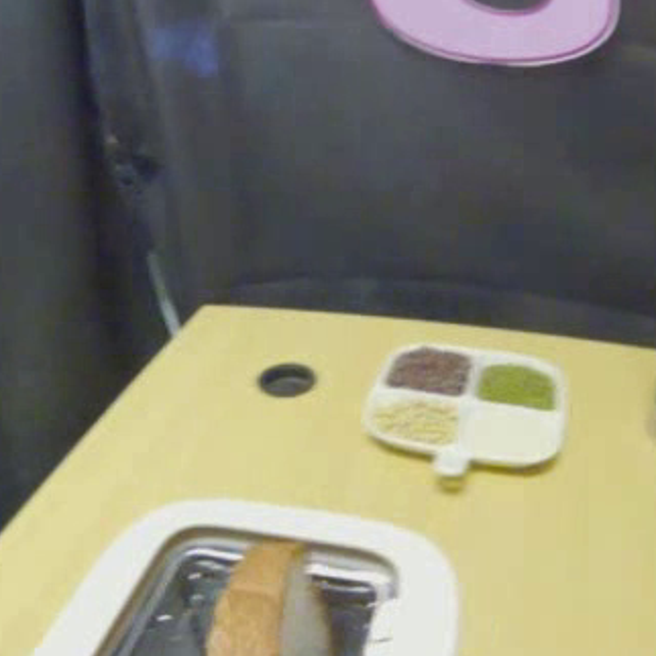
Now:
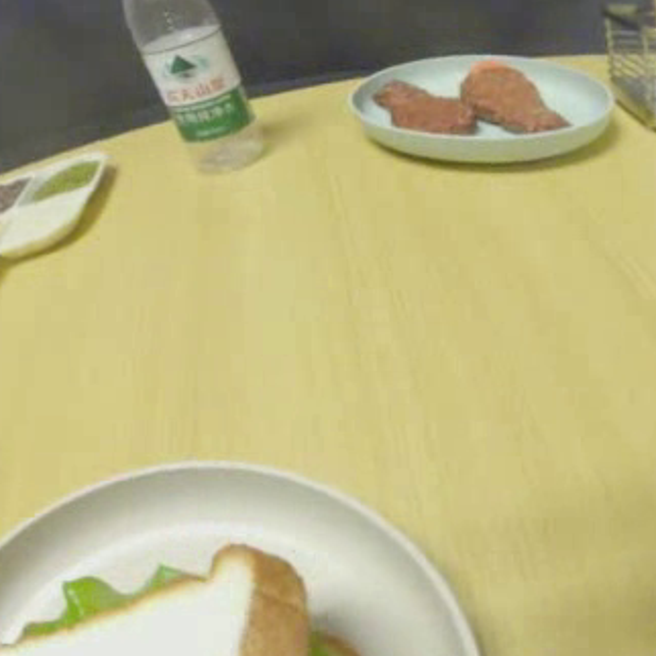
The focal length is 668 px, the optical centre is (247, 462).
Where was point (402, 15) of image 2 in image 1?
out of view
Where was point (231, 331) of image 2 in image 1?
out of view
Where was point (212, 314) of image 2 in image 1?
out of view
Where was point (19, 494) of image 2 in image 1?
out of view
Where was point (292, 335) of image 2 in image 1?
out of view
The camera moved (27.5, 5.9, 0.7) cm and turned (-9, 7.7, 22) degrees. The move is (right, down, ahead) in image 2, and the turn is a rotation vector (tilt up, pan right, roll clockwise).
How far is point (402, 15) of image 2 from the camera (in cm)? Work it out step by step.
Match in image 1: out of view, so can't triangulate
Depth by eye ~ 59.2 cm
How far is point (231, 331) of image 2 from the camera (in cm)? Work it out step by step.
Match in image 1: out of view, so can't triangulate
Depth by eye ~ 36.5 cm
